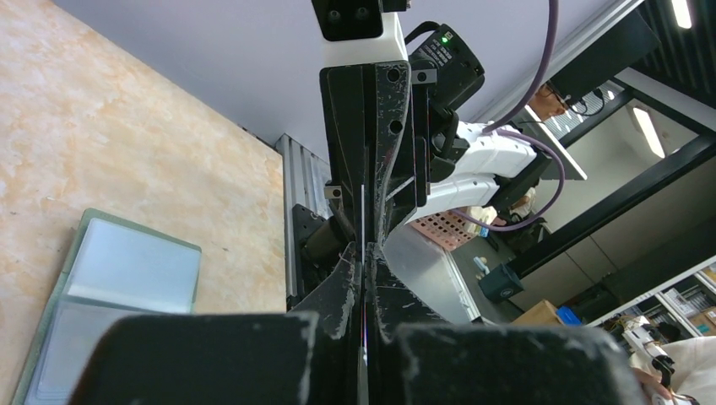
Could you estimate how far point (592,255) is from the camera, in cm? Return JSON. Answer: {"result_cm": 408.5}
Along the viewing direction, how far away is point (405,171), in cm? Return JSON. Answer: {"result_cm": 25.0}
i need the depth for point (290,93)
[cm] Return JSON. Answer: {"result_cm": 68.4}
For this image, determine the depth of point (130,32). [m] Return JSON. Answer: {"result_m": 0.557}
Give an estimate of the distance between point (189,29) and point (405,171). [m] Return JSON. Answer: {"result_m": 0.514}
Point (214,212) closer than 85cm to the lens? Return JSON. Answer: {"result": true}
